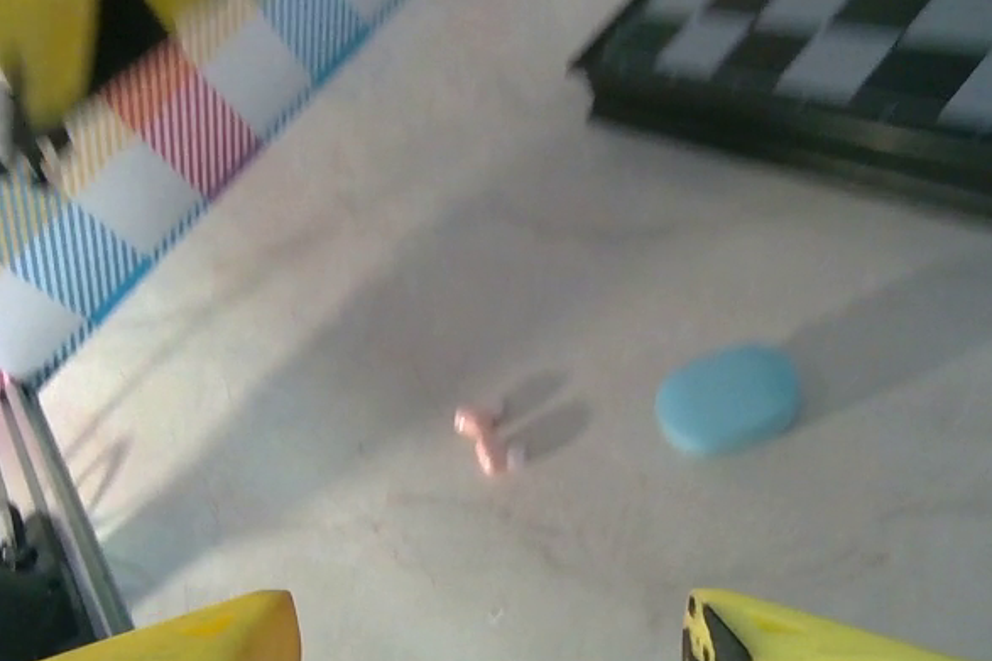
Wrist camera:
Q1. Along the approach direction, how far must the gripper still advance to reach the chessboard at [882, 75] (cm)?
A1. about 27.3 cm

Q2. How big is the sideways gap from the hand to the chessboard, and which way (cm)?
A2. right by 18.7 cm

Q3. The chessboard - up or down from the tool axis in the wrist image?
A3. up

